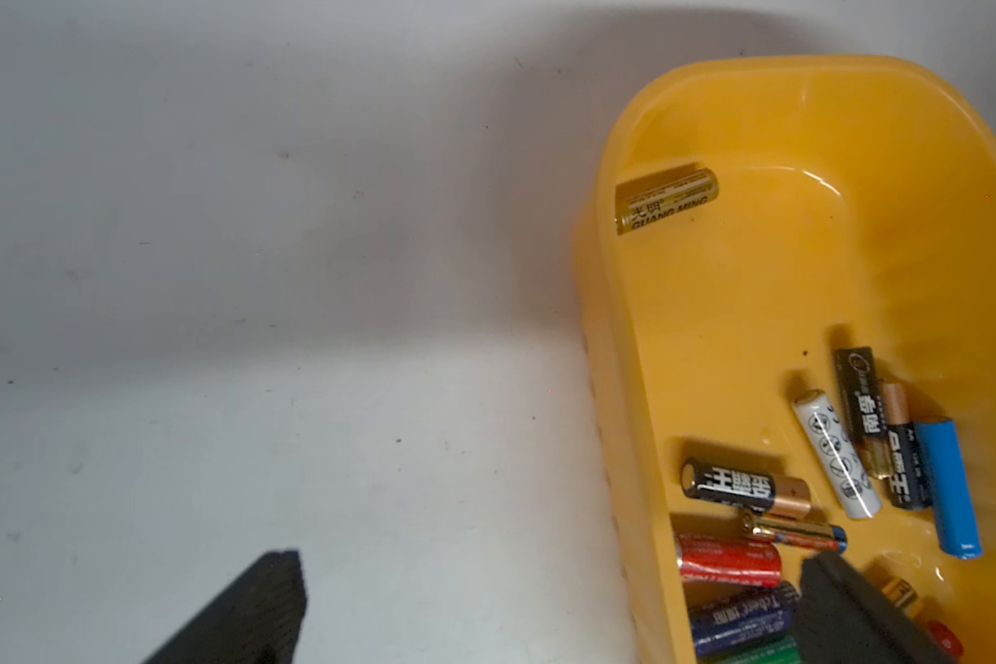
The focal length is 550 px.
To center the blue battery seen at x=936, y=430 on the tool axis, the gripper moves 15.4cm right and 6.6cm down.
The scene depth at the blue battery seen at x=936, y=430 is 21.9cm.
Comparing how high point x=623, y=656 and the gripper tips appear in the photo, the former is lower.
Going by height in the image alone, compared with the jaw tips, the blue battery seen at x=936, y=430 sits higher.
